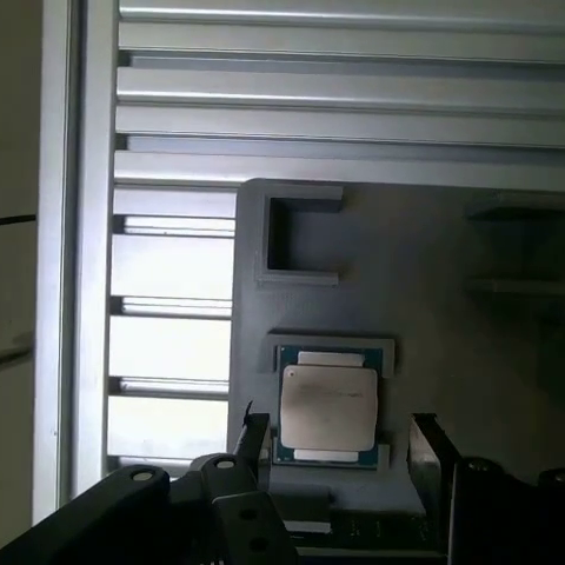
### For a 7 centimetres opening, is the cpu narrow enough? Reply YES or NO.
YES

### distance camera the cpu
Tell me briefly.
Maybe 20.4 centimetres.

